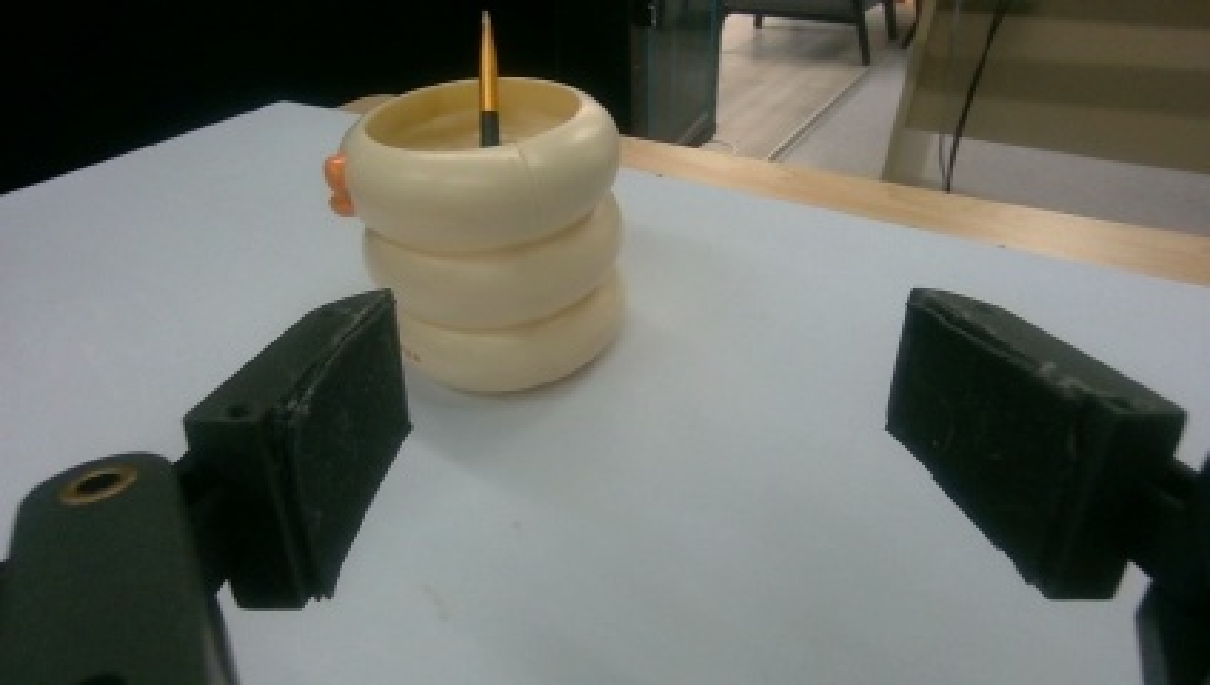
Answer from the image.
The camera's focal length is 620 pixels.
- The cream holder less wide than 5 centimetres?
- no
- Now determine: the pencil or the cream holder, which is farther from the camera?
- the pencil
- Could you tell me how far apart the pencil at [489, 98] and the cream holder at [492, 221] really are? Give it in cm. No need to be exact.
- 7 centimetres
